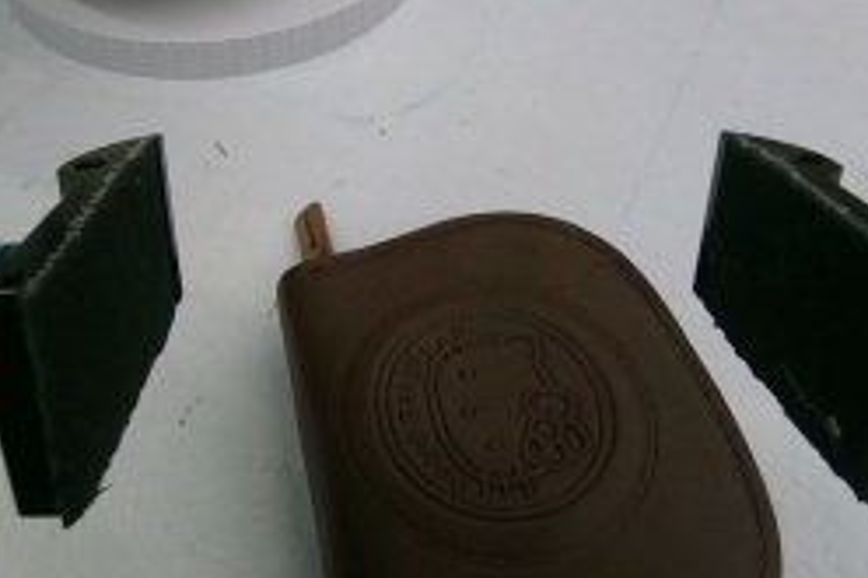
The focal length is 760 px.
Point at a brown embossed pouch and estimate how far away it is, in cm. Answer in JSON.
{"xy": [540, 499], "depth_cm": 13.6}
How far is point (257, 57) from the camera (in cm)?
25.8
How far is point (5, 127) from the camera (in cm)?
24.1
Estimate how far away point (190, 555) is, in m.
0.155
